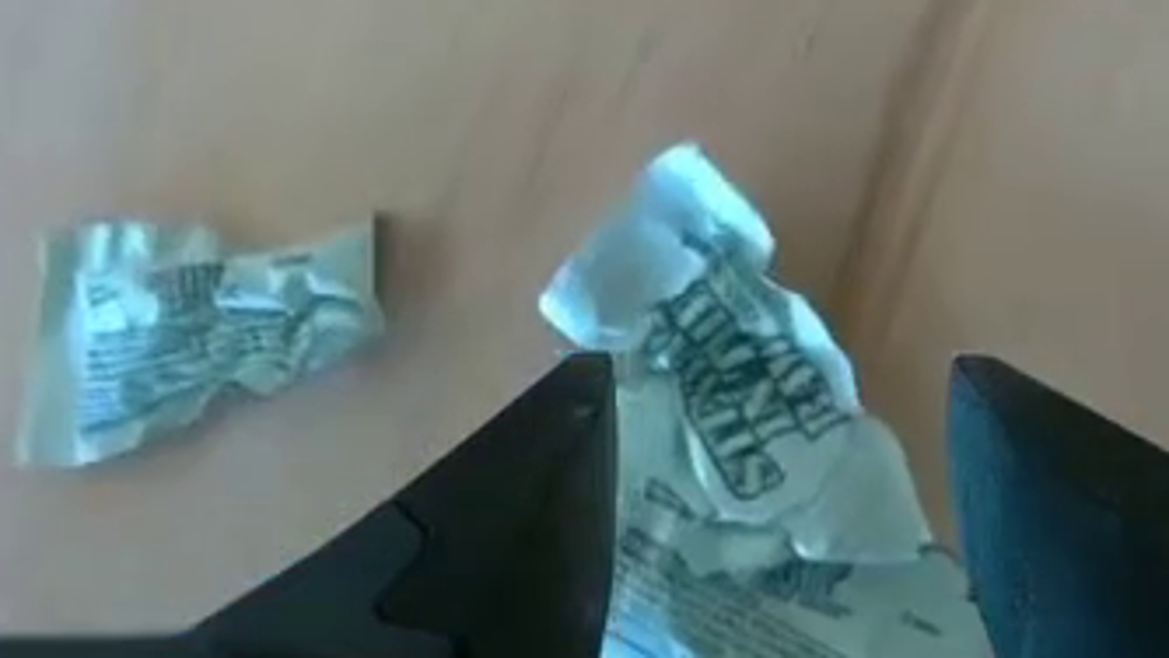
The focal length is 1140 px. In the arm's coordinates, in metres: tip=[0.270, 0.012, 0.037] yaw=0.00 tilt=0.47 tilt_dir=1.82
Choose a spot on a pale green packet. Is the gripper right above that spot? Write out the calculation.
Pale green packet: at (176, 320)
Going straight down, the gripper lands at: (795, 386)
Gap right in the image ≈ -0.083 m
Gap up in the image ≈ 0.008 m
Image right, in the arm's axes = (cos(yaw), sin(yaw)) = (cos(0.00), sin(0.00)) = (1.000, 0.000)
Image up, in the arm's axes = (-sin(yaw), cos(yaw)) = (0.000, 1.000)
Move = gap right * image right + gap up * image up = -0.083 * (1.000, 0.000) + 0.008 * (0.000, 1.000) = (-0.083, 0.008) m
New position = tip + move = (0.270, 0.012) + (-0.083, 0.008) = (0.187, 0.020) m
Distance to move = sqrt((-0.083)^2 + 0.008^2) = 0.083 m
Lined up (within 0.02 m)? 0.083 >= 0.02, so no
